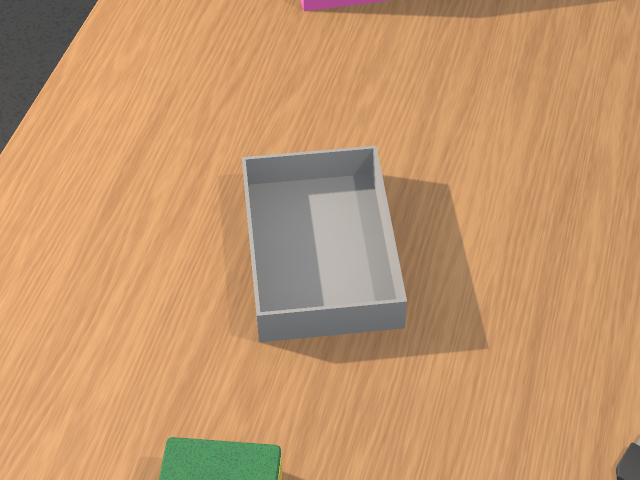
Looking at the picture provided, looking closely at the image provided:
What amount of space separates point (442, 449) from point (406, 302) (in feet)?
0.308

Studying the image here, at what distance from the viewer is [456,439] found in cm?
69.7

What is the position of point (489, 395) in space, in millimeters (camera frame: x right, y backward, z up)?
(104, -716, -95)

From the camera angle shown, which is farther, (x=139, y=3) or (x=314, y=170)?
(x=139, y=3)

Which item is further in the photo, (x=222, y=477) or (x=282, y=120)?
(x=282, y=120)

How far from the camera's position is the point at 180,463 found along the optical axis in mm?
654

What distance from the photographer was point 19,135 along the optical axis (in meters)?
0.862

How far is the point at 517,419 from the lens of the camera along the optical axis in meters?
0.705

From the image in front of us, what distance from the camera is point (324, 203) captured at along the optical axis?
32.01 inches

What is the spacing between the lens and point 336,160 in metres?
0.816

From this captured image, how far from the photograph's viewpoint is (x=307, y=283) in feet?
2.522

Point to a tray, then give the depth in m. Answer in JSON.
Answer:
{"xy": [322, 244], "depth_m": 0.790}

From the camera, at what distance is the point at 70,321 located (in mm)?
755

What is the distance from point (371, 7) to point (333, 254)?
26.3cm

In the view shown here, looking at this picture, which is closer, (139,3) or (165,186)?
(165,186)

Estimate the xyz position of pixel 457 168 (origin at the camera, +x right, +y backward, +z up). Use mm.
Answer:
(99, -837, 51)

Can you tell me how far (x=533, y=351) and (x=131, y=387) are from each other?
0.829ft

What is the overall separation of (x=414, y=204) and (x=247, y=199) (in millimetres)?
120
